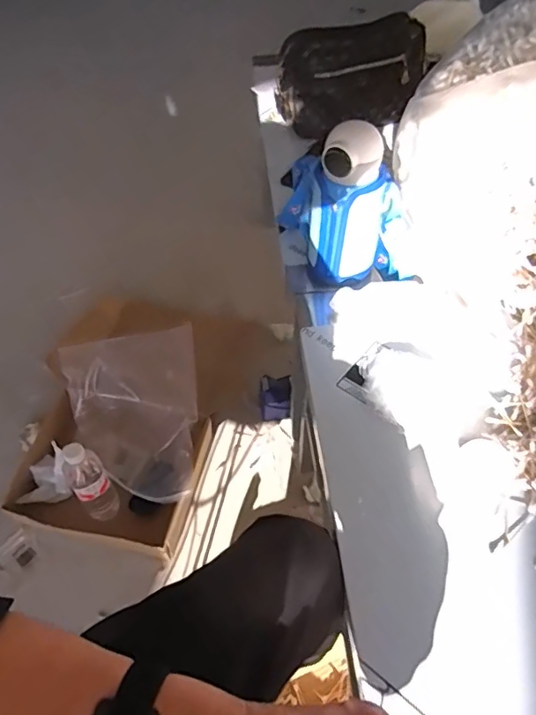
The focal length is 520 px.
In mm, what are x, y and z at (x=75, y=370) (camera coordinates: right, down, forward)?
(-397, 27, 1067)

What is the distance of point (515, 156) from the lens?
2.036ft

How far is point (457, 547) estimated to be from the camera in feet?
1.71

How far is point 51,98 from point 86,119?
166mm

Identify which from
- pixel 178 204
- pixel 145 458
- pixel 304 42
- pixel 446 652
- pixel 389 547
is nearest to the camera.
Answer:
pixel 446 652

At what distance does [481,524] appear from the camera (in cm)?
53.3

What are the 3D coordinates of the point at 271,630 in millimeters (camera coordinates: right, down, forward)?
(3, 228, 441)

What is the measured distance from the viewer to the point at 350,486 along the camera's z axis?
566 mm

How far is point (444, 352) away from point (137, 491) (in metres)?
0.62

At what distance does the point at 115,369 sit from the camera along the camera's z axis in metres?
1.08

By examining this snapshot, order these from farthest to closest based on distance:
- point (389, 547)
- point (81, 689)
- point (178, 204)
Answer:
1. point (178, 204)
2. point (389, 547)
3. point (81, 689)

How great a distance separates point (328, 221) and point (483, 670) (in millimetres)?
497

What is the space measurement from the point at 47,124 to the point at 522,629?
227.6 centimetres

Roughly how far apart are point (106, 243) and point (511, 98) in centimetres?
184.8

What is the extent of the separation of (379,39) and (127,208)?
1464 millimetres

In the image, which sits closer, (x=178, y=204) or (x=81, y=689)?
(x=81, y=689)

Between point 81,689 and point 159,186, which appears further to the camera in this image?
point 159,186

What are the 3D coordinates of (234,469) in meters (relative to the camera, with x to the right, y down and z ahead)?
(-0.069, 0.226, 1.061)

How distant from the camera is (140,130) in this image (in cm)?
210.5

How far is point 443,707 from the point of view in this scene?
1.449ft

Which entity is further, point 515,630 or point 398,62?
point 398,62

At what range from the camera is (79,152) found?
82.66 inches

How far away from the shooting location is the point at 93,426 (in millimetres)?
1071
